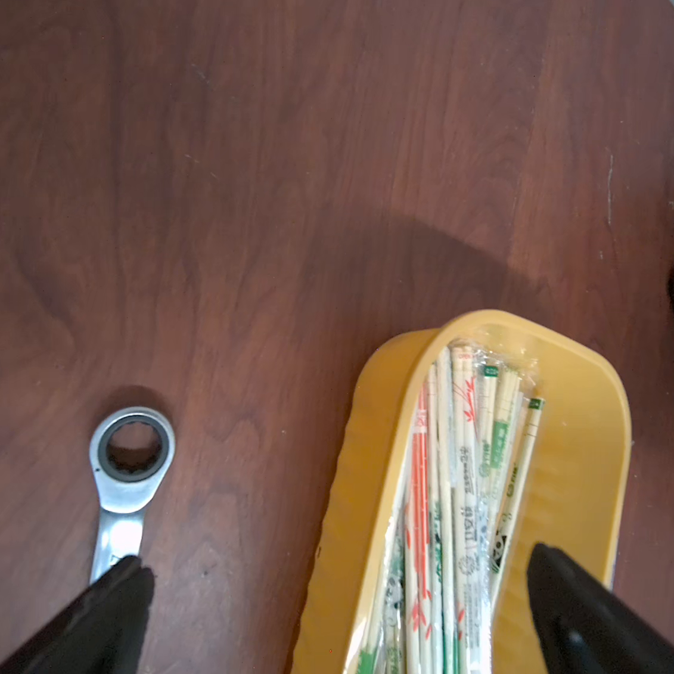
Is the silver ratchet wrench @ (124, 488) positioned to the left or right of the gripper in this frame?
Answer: left
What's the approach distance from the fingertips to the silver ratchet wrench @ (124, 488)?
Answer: 54 millimeters
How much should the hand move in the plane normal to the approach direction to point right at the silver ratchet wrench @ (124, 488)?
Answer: left 89 millimeters, down 37 millimeters
